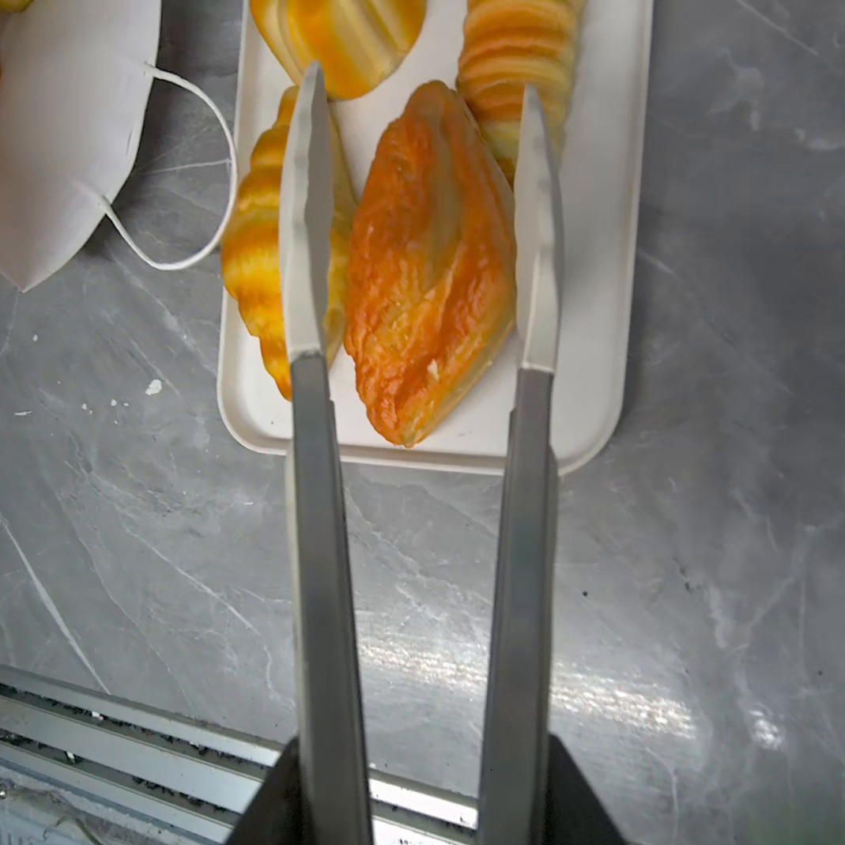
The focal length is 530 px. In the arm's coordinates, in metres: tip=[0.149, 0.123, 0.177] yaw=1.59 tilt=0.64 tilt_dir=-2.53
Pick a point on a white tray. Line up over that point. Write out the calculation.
White tray: at (604, 126)
Going straight down, the gripper lands at: (415, 762)
Gap right in the image ≈ 0.026 m
Gap up in the image ≈ 0.201 m
Image right, in the arm's axes = (cos(yaw), sin(yaw)) = (cos(1.59), sin(1.59)) = (-0.019, 1.000)
Image up, in the arm's axes = (-sin(yaw), cos(yaw)) = (-1.000, -0.019)
Move = gap right * image right + gap up * image up = 0.026 * (-0.019, 1.000) + 0.201 * (-1.000, -0.019) = (-0.201, 0.022) m
Goal = tip + move = (0.149, 0.123) + (-0.201, 0.022) = (-0.052, 0.145) m
Distance to move = sqrt((-0.201)^2 + 0.022^2) = 0.202 m
Lined up before the move (within 0.02 m)? 0.202 >= 0.02, so no
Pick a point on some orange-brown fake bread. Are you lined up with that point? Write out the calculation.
Orange-brown fake bread: at (430, 245)
Going straight down, the gripper lands at: (415, 762)
Gap right in the image ≈ -0.034 m, after correcting for the viewing angle (in raw pixels, the point is right of the landing spot)
Gap up in the image ≈ 0.133 m
Image right, in the arm's axes = (cos(yaw), sin(yaw)) = (cos(1.59), sin(1.59)) = (-0.019, 1.000)
Image up, in the arm's axes = (-sin(yaw), cos(yaw)) = (-1.000, -0.019)
Move = gap right * image right + gap up * image up = -0.034 * (-0.019, 1.000) + 0.133 * (-1.000, -0.019) = (-0.132, -0.037) m
Goal = tip + move = (0.149, 0.123) + (-0.132, -0.037) = (0.017, 0.086) m
Distance to move = sqrt((-0.132)^2 + (-0.037)^2) = 0.137 m
Lined up (within 0.02 m)? 0.137 >= 0.02, so no
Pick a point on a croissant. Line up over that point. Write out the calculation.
Croissant: at (520, 34)
Going straight down, the gripper lands at: (415, 762)
Gap right in the image ≈ -0.006 m, after correcting for the viewing angle (in raw pixels, the point is right of the landing spot)
Gap up in the image ≈ 0.228 m
Image right, in the arm's axes = (cos(yaw), sin(yaw)) = (cos(1.59), sin(1.59)) = (-0.019, 1.000)
Image up, in the arm's axes = (-sin(yaw), cos(yaw)) = (-1.000, -0.019)
Move = gap right * image right + gap up * image up = -0.006 * (-0.019, 1.000) + 0.228 * (-1.000, -0.019) = (-0.228, -0.010) m
Goal = tip + move = (0.149, 0.123) + (-0.228, -0.010) = (-0.079, 0.113) m
Distance to move = sqrt((-0.228)^2 + (-0.010)^2) = 0.228 m
Lined up before the move (within 0.02 m)? 0.228 >= 0.02, so no
